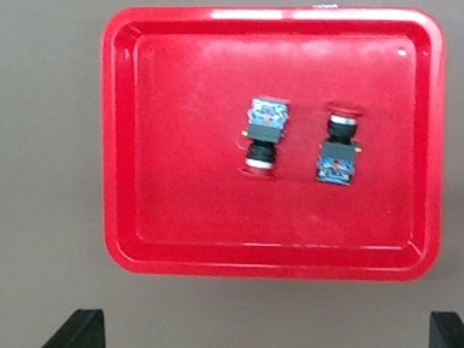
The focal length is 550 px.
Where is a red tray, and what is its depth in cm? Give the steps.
Position in the image: (188, 70)
Edges: (104, 144), (442, 144)
Apparent span = 442 - 104 = 338 px
Actual span ≈ 32.9 cm
Distance = focal length × actual span / apparent span = 550 × 32.9 / 338 = 53.5 cm
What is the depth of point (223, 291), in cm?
58.0
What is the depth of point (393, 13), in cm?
50.4
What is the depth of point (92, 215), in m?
0.580
